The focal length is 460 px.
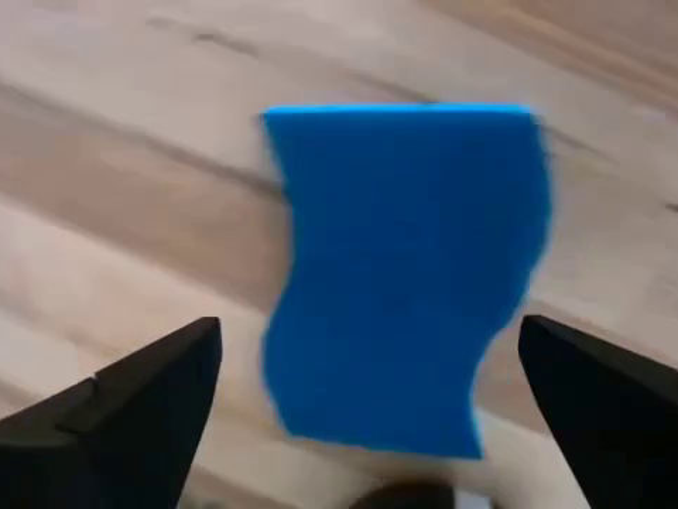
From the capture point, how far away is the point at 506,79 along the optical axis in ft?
0.360

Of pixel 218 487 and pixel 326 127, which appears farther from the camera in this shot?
pixel 218 487

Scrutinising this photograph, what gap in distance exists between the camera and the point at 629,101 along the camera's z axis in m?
0.107

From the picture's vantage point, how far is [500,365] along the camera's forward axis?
0.146 m

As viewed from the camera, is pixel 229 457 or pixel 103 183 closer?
pixel 103 183

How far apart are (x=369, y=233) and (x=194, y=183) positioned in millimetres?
56

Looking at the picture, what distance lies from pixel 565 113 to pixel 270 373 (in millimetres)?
121

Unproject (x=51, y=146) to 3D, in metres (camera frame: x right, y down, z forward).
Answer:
(-0.092, -0.035, 0.144)

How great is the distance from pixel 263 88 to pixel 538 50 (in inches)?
2.71

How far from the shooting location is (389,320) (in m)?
0.141

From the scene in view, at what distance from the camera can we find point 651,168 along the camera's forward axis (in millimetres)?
112

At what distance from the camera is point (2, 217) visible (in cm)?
16.2

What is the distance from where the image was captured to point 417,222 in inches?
4.95

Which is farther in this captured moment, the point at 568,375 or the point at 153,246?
the point at 153,246

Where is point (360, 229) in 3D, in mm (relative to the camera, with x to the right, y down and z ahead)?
(6, -7, 130)

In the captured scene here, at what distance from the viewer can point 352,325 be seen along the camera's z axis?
144 mm

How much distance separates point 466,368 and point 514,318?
0.071 feet
